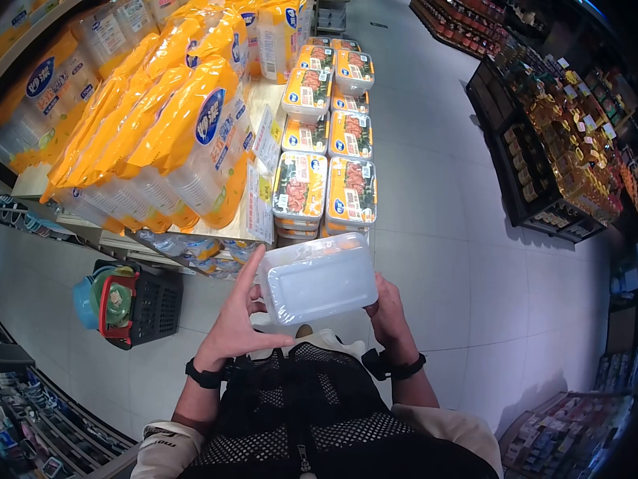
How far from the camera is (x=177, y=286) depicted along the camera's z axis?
3.979 feet

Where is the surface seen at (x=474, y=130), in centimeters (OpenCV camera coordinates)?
(166.4, -113.4, 202.4)

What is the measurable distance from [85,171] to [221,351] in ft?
1.191

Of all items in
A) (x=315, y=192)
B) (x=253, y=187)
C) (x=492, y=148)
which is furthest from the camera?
(x=492, y=148)

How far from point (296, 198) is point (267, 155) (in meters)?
0.122

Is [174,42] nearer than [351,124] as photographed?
Yes

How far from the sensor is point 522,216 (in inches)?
65.27

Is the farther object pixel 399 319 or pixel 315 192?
pixel 315 192

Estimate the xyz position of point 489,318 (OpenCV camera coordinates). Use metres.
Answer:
(1.496, 0.676, 1.683)

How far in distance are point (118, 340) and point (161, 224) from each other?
721 millimetres

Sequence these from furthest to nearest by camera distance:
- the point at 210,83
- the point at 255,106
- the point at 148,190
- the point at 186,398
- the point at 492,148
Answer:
the point at 492,148
the point at 255,106
the point at 148,190
the point at 210,83
the point at 186,398

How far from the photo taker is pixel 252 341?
292 millimetres

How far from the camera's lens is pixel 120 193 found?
1.106 ft

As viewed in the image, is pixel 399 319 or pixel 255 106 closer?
pixel 399 319

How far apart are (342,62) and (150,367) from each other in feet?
5.996

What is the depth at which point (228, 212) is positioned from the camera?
0.487 metres

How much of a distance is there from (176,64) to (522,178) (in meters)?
2.519

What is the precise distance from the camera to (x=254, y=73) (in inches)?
25.36

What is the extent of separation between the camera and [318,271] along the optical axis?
0.308 metres

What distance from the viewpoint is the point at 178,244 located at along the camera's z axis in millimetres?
683

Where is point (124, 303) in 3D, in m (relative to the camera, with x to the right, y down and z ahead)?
(-0.774, 0.262, 0.731)

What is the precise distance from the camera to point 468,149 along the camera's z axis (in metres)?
1.921

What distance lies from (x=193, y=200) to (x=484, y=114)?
303.2 cm
